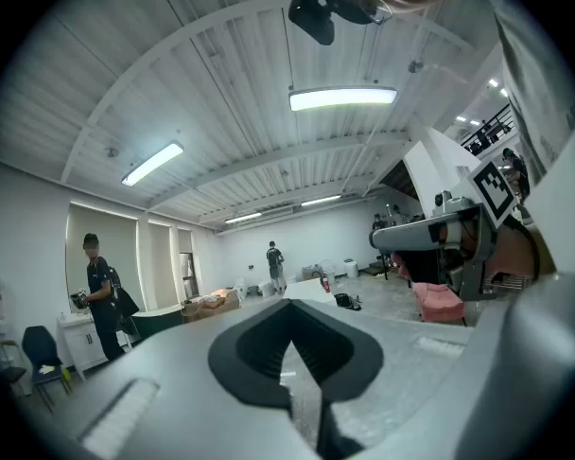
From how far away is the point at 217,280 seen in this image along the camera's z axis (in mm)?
4677

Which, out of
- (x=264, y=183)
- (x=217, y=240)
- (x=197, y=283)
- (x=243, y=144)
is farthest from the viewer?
(x=217, y=240)

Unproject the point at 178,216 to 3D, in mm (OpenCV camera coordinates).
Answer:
(-2951, -362, 3294)

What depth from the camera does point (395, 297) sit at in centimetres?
207.6

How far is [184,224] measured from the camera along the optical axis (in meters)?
3.834

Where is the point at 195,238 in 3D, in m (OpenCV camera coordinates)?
(-3.007, 0.271, 4.179)

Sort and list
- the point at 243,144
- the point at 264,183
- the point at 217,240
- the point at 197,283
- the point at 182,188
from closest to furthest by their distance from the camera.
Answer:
the point at 243,144 < the point at 182,188 < the point at 264,183 < the point at 197,283 < the point at 217,240

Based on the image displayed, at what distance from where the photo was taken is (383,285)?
283.0 cm

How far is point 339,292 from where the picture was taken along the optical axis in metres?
3.254

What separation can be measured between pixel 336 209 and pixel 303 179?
224.8 cm

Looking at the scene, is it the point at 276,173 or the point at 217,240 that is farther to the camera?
the point at 217,240

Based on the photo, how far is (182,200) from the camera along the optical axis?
2.880 meters

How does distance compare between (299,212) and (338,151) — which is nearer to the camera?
(338,151)

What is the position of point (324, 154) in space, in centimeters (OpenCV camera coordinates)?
(70.6, -142.5, 245.8)

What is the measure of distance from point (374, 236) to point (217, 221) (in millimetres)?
5230

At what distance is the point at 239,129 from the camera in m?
1.549

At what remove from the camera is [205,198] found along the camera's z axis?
122.59 inches

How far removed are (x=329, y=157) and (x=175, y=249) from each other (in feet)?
14.401

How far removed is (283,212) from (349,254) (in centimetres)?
274.3

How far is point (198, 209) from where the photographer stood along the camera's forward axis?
3.599m

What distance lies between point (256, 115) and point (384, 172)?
3264 mm

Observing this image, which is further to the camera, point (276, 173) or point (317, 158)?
point (276, 173)

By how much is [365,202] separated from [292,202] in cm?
278.2
